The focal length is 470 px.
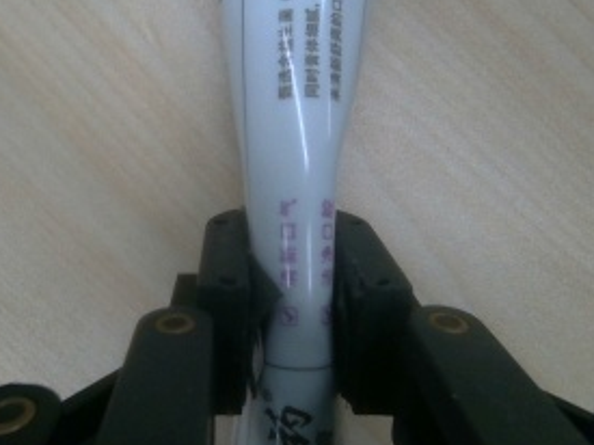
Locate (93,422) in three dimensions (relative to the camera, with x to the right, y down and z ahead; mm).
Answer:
(-27, 27, 61)

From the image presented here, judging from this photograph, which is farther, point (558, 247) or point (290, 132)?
point (558, 247)

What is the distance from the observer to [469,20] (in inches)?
4.64

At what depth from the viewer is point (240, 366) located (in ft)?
0.242

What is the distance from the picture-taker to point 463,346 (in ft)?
0.220

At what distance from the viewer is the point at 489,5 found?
0.118 metres

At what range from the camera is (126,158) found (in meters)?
0.111

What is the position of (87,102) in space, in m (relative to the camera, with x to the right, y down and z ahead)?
(-0.051, -0.029, 0.109)

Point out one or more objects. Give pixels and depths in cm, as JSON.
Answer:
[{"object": "tube", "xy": [299, 109], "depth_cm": 7.1}]

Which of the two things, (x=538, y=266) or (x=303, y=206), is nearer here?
(x=303, y=206)

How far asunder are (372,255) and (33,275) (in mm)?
84

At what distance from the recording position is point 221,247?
80 mm

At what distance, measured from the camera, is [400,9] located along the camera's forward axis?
0.116 metres

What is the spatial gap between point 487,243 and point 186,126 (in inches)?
3.12

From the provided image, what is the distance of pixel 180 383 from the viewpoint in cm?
5.6

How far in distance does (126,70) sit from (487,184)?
92 millimetres

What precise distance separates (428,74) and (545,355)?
0.076 meters
